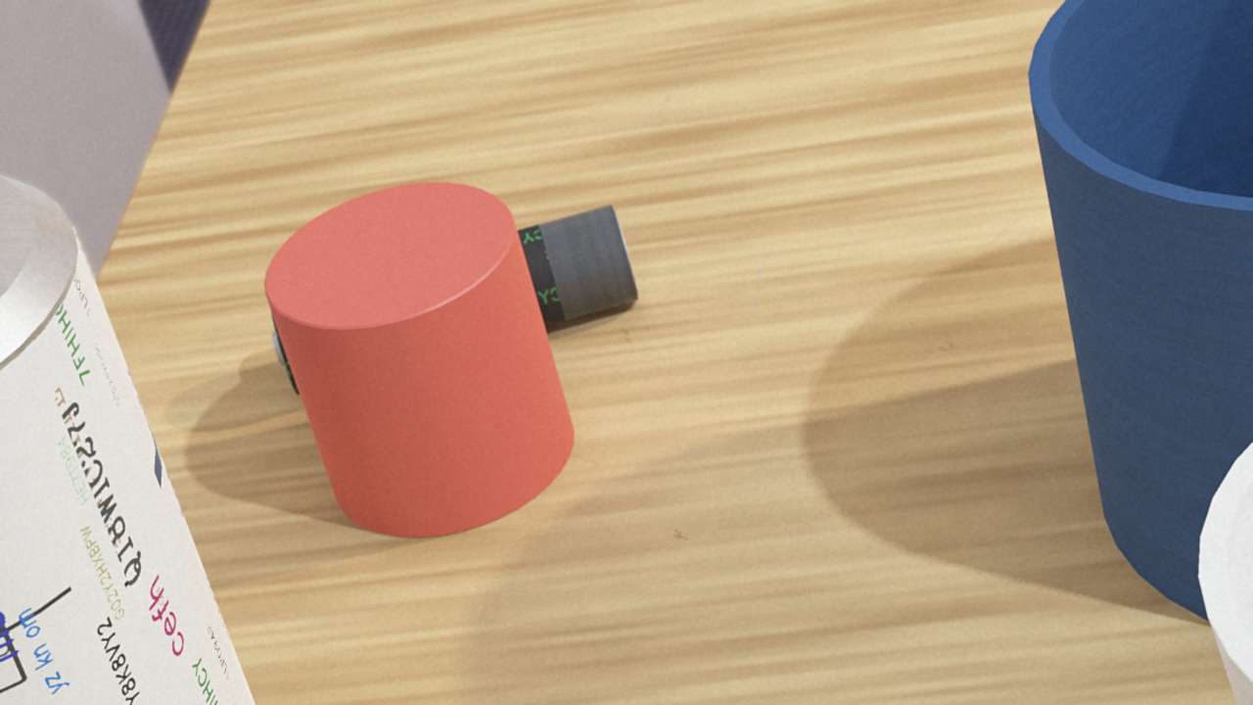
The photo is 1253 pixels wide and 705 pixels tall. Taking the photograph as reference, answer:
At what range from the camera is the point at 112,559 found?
1.331ft

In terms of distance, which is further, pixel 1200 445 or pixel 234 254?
pixel 234 254

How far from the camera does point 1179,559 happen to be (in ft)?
1.558

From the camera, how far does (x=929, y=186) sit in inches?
23.39

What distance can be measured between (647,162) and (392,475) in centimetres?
11.8

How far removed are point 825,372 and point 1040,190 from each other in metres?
0.062

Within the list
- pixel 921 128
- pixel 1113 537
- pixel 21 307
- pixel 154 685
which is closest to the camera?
pixel 21 307

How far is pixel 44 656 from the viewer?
401 millimetres

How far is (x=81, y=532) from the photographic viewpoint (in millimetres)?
400

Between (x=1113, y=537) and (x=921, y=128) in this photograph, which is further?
(x=921, y=128)

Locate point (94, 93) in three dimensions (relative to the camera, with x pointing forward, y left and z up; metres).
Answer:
(1.984, 0.331, 0.161)

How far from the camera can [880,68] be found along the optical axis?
0.635 meters

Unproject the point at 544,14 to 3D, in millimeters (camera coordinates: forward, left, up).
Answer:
(686, 18, 73)

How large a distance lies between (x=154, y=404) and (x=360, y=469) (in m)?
0.073

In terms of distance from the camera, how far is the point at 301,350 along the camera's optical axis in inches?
20.65

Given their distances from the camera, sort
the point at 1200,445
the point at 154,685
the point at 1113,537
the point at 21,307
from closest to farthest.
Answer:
the point at 21,307
the point at 154,685
the point at 1200,445
the point at 1113,537

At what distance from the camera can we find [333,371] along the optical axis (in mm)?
522

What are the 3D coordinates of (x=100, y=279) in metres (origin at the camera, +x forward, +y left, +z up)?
(0.635, 0.105, 0.015)

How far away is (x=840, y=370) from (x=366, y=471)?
84 millimetres

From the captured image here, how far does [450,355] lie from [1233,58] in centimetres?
13.4

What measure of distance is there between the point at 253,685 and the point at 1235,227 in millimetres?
182

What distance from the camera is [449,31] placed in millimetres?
689
